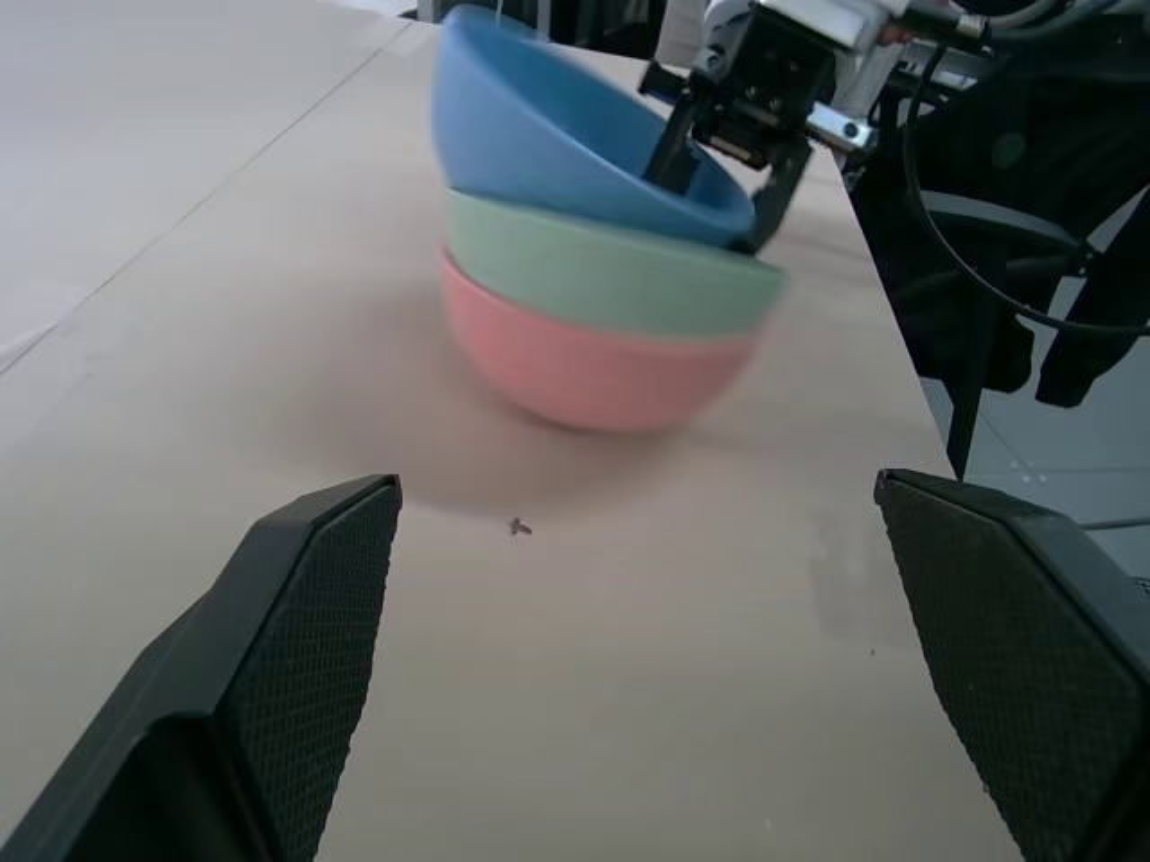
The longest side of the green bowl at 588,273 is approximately 0.116 m.
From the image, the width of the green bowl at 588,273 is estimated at 0.033 m.
